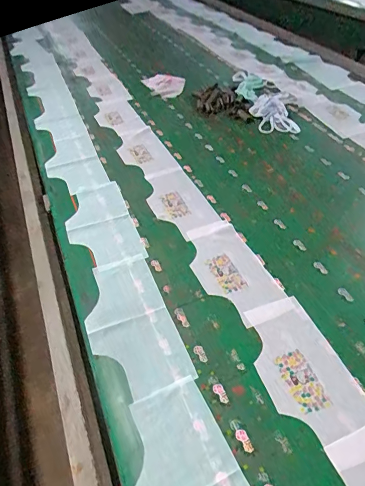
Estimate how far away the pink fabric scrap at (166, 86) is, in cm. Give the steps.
Edges: (141, 80), (183, 90)
Real size ≈ 16.3 cm
Size in pixels = √((183 − 141)² + (90 − 80)²) = 43 px
Focal length ≈ 390 px
Distance = focal length × real size ÷ size in pixels = 390 × 16.3 ÷ 43 = 147.8 cm
